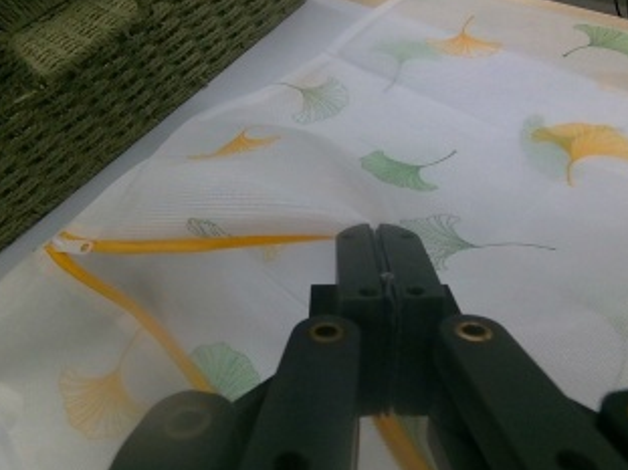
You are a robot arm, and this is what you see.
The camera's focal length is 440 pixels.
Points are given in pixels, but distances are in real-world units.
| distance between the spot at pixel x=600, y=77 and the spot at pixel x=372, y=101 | 15.3 centimeters |
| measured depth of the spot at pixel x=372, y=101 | 31.3 centimeters |
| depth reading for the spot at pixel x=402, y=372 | 8.3 centimeters |
